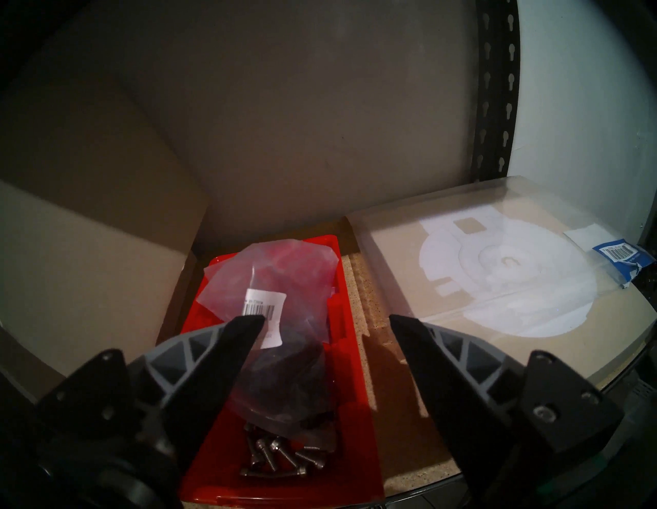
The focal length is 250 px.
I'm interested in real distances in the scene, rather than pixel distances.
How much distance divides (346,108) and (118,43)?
270 mm

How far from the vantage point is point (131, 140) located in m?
0.19

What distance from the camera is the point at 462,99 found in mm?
301

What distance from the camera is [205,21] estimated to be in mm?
205

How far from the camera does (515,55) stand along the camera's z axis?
0.24 m

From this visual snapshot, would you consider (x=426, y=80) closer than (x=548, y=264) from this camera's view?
No

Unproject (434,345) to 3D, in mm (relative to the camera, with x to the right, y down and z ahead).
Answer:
(39, 34, 88)

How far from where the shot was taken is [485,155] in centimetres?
33.6

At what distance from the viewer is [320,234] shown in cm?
34.1

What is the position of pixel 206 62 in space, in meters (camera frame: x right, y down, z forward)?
(-0.128, -0.203, 0.232)

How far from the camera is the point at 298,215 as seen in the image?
364 millimetres

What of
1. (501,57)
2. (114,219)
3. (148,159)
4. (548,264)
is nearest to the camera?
(114,219)

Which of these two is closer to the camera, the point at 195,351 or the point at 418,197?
the point at 195,351

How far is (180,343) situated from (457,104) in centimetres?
39.2

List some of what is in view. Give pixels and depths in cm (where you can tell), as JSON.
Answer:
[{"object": "clear bag", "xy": [284, 280]}, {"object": "flat tan box", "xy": [498, 277], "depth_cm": 16.9}, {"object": "large cardboard box", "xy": [88, 266], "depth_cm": 11.1}, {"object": "case", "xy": [350, 426], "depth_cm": 9.5}]

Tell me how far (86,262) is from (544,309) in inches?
10.62

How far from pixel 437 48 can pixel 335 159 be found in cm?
18.5

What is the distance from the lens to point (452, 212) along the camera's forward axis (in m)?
0.24
